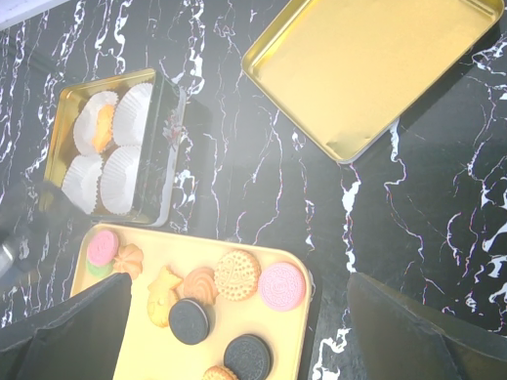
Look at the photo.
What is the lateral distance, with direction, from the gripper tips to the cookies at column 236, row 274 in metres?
left 0.003
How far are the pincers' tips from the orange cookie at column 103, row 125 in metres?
0.410
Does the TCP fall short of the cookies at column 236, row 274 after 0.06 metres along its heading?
Yes
